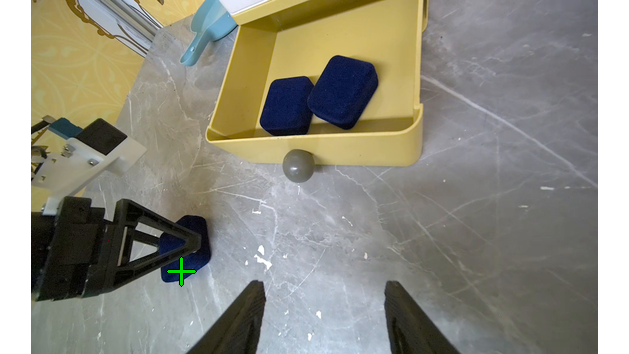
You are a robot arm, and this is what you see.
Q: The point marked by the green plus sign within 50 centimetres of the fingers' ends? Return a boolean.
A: true
